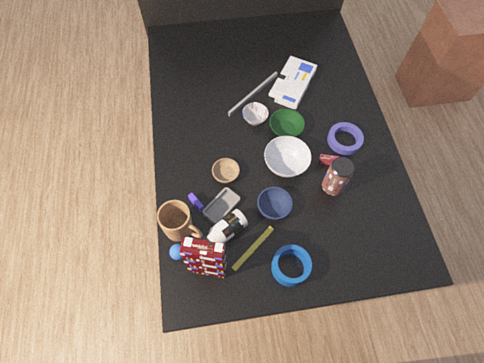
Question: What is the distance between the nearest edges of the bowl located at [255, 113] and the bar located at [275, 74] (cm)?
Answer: roughly 3.4 cm

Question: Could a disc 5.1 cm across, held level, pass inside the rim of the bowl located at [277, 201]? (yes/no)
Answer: yes

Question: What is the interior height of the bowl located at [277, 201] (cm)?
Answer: roughly 3.4 cm

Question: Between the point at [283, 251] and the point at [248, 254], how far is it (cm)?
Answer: roughly 9.9 cm

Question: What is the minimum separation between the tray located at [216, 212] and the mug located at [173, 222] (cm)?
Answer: roughly 3.8 cm

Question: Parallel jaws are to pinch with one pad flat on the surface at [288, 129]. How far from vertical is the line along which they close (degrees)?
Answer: roughly 0°

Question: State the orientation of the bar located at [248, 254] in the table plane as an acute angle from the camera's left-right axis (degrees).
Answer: roughly 48°

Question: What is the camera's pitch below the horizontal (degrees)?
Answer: roughly 63°

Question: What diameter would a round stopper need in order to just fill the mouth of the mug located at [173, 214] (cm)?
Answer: roughly 7.6 cm

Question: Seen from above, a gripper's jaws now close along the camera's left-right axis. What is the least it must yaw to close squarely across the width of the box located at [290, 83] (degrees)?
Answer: roughly 24°

